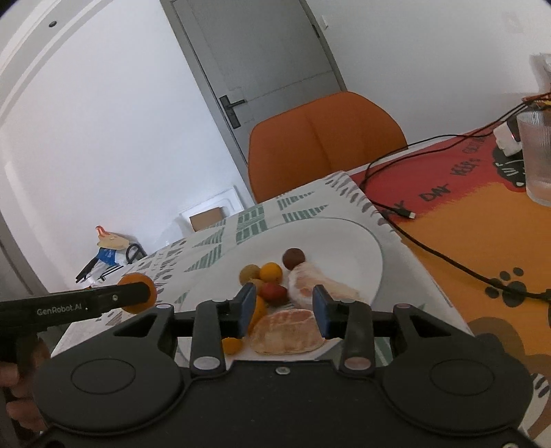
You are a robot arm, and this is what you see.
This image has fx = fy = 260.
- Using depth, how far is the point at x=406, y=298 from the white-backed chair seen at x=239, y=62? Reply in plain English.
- I can't answer that: there isn't a white-backed chair in the photo.
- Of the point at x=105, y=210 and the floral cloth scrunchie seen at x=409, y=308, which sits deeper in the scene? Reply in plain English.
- I don't see a floral cloth scrunchie.
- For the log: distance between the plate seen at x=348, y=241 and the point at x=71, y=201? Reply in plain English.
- The distance of the plate seen at x=348, y=241 from the point at x=71, y=201 is about 2.36 meters.
